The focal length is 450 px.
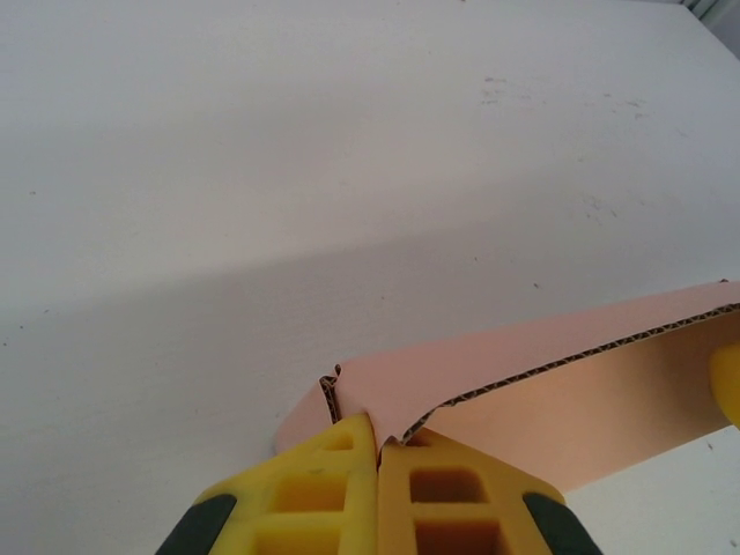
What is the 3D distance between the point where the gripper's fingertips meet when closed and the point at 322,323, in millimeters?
137

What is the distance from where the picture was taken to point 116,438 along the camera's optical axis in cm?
17.9

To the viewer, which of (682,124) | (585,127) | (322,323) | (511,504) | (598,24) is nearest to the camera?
(511,504)

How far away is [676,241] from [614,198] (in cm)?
5.4

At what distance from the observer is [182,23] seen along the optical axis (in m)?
0.30

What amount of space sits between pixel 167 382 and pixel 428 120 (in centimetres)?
24.3

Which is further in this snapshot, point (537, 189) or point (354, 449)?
point (537, 189)

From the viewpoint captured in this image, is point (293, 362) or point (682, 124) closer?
point (293, 362)

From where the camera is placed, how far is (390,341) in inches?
9.11

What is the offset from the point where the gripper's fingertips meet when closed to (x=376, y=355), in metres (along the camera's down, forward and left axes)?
(0.004, 0.130, -0.003)

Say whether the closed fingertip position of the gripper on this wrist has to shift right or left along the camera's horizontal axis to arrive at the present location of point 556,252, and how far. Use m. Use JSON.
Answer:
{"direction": "right", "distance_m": 0.122}

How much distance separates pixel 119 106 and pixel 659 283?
14.13 inches

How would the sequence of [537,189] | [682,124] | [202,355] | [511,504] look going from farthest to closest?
[682,124]
[537,189]
[202,355]
[511,504]

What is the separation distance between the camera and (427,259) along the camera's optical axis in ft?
0.87

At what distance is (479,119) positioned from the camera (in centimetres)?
34.1

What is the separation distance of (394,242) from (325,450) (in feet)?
0.64

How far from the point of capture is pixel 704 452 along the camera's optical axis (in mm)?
246

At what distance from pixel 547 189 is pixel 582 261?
61mm

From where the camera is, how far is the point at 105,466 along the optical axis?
173 mm

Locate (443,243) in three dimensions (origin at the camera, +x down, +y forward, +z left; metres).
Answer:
(-0.021, 0.273, -0.047)

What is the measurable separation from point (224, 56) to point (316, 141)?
8.9 centimetres

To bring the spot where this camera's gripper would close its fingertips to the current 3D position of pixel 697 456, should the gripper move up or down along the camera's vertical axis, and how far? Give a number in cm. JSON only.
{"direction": "down", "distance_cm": 6.2}

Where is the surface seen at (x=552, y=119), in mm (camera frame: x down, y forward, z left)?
(-128, 366, -151)

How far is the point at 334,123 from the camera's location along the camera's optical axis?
299mm

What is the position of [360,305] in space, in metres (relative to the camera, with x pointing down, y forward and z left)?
(0.015, 0.237, 0.003)

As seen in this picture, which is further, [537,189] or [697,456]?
[537,189]

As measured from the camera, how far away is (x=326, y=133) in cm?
29.2
